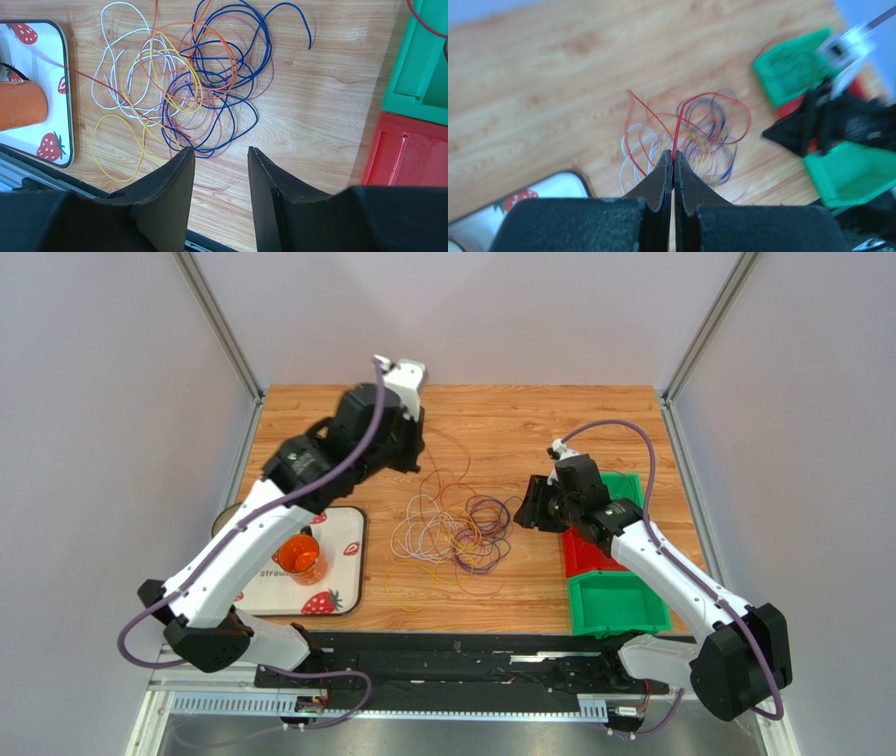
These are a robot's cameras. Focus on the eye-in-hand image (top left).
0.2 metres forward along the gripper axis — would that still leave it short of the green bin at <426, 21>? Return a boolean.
false
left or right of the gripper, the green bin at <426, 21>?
right
